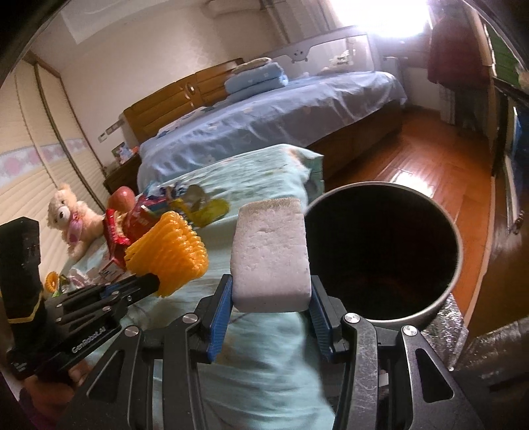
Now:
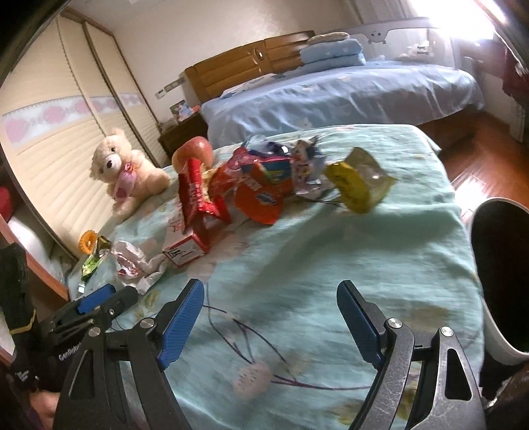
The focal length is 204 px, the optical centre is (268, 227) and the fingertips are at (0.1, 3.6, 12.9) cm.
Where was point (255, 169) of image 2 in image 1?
[142, 211]
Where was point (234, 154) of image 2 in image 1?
[139, 200]
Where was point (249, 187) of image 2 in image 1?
[140, 224]
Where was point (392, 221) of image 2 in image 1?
[217, 229]
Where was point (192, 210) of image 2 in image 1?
[112, 243]
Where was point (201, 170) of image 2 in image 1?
[115, 216]
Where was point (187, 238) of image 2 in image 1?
[111, 262]
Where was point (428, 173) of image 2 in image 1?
[269, 184]
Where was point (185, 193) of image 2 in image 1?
[107, 232]
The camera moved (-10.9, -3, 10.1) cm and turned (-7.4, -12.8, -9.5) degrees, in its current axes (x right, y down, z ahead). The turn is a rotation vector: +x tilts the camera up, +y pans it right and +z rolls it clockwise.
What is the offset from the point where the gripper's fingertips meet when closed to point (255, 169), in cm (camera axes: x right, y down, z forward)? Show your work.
Match in image 1: (142, 211)
Lens distortion: too large to triangulate
Estimated depth: about 20.2 cm
Right of the camera: about -1.3 cm
Down from the camera: about -5.9 cm
From the fingertips = (right, down, depth) - fingertips = (-1.3, -5.9, 20.2) - (0.1, 3.6, 12.9) = (-1.4, -9.5, 7.3) cm
Would closing now pinch that exact spot? no
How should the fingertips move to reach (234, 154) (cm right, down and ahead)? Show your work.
Match in image 1: (139, 200)
Lens distortion: too large to triangulate
Estimated depth: about 26.4 cm
Right of the camera: about -4.5 cm
Down from the camera: about -9.9 cm
From the fingertips = (right, down, depth) - fingertips = (-4.5, -9.9, 26.4) - (0.1, 3.6, 12.9) = (-4.6, -13.5, 13.5) cm
Would closing now pinch that exact spot? no
